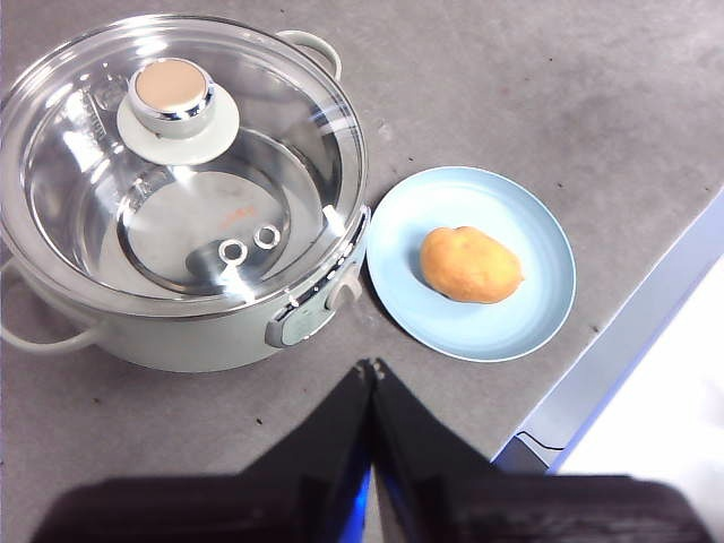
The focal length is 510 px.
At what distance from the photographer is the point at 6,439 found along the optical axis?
0.382m

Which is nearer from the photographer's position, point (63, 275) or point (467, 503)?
point (467, 503)

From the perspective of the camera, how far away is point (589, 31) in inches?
26.36

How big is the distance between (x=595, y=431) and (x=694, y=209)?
27.7cm

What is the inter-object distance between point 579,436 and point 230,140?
0.395 metres

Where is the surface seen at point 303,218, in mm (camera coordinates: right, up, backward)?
(-57, 45, -438)

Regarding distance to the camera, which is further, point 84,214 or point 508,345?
point 508,345

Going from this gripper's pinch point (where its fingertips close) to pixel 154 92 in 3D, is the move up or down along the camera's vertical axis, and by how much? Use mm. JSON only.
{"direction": "up", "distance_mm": 128}

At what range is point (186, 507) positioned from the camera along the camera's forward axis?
53mm

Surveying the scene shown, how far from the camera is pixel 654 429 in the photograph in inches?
18.92

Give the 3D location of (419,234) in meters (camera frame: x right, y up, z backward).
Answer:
(0.047, 0.036, -0.498)

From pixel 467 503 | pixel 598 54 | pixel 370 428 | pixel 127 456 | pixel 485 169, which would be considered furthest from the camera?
pixel 598 54

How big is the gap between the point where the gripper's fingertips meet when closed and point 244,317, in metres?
0.201

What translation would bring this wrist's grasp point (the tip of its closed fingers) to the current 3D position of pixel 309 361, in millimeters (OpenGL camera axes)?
(-52, -50, -306)

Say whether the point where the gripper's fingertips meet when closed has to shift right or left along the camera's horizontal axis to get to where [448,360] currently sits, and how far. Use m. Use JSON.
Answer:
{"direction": "right", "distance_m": 0.069}

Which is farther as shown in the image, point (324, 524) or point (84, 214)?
point (84, 214)

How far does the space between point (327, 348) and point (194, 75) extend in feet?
0.793

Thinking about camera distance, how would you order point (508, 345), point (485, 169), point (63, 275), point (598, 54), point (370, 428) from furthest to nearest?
1. point (598, 54)
2. point (485, 169)
3. point (508, 345)
4. point (63, 275)
5. point (370, 428)

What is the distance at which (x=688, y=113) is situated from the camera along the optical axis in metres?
0.630

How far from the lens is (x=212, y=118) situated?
309 mm

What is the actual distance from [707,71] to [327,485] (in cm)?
79.9

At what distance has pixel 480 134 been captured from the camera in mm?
571

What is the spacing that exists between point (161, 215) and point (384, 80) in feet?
0.985

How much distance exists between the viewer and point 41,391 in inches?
15.72

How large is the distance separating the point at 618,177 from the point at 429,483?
588mm

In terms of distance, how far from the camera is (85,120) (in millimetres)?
366

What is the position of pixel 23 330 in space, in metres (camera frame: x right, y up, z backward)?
(-0.280, -0.048, -0.416)
